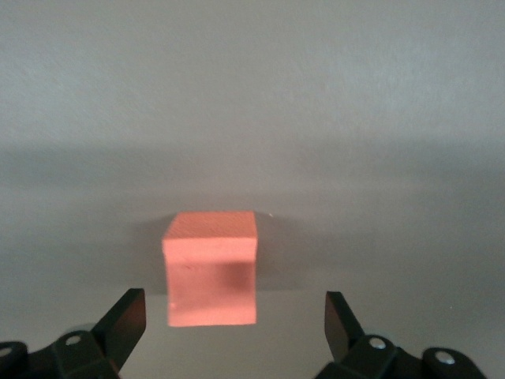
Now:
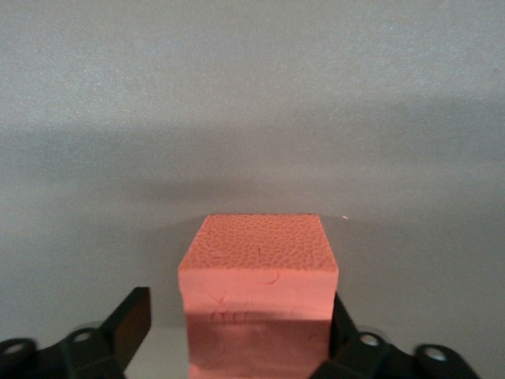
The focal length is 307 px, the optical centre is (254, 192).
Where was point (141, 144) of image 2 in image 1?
[133, 162]
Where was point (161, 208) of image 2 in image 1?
[145, 206]
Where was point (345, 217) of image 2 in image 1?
[270, 214]
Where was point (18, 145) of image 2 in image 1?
[41, 159]
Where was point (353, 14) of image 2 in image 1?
[274, 88]
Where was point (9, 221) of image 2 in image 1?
[26, 214]
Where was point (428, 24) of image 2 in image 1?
[318, 97]
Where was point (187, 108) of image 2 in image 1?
[167, 139]
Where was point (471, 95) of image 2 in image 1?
[345, 140]
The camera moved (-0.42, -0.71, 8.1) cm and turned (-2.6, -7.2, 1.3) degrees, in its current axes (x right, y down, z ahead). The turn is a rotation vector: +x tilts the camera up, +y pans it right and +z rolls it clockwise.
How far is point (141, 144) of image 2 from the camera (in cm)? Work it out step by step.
Same point in image 1: (133, 162)
Lens distortion: small
Corrected for the turn = (133, 162) rotated by (2.6, 7.2, -1.3) degrees = (174, 152)
Shift in x = 174 - 141 = 33 px
Pixels from centre = 174 - 254 = -80 px
Depth = (focal length × move right - pixels from centre × move ahead) / shift = (307 × (-0.42) - (-80) × 8.1) / 33 = (-128.94 - (-648)) / 33 = 519.06 / 33 = 15.7 cm
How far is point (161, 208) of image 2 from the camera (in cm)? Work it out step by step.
Same point in image 1: (145, 206)
Lens distortion: small
Corrected for the turn = (145, 206) rotated by (2.6, 7.2, -1.3) degrees = (187, 194)
Shift in x = 187 - 161 = 26 px
Pixels from centre = 187 - 254 = -67 px
Depth = (focal length × move right - pixels from centre × move ahead) / shift = (307 × (-0.42) - (-67) × 8.1) / 26 = (-128.94 - (-542.7)) / 26 = 413.76 / 26 = 15.9 cm
